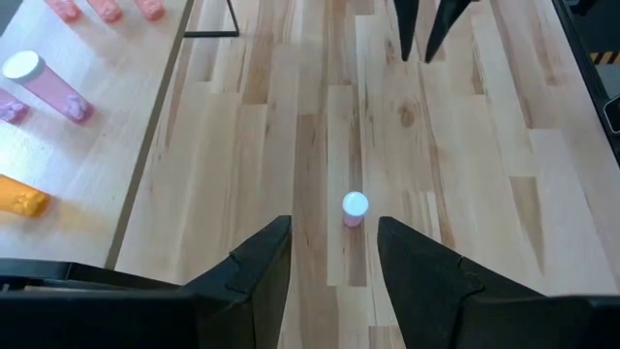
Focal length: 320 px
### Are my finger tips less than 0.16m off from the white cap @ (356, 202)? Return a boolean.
false

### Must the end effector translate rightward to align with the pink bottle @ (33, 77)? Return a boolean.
false

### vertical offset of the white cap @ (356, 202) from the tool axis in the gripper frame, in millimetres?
down: 80mm

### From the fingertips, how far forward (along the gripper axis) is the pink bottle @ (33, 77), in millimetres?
172mm

